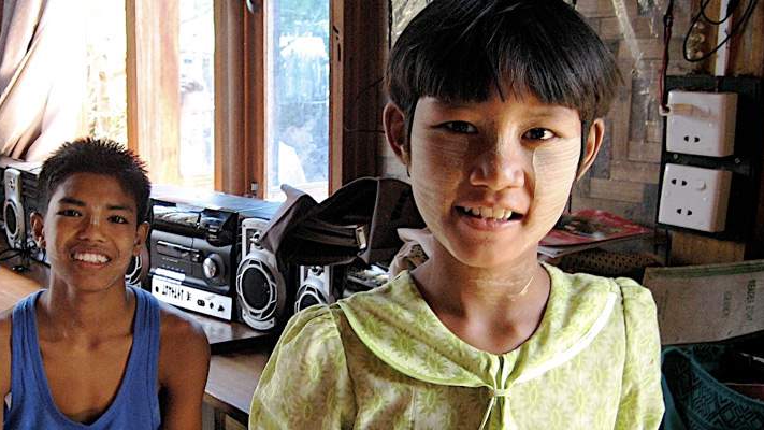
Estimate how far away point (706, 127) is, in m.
1.416
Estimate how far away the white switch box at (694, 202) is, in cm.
144.7
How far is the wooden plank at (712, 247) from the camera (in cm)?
146.2
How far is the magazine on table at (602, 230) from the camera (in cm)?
144.3
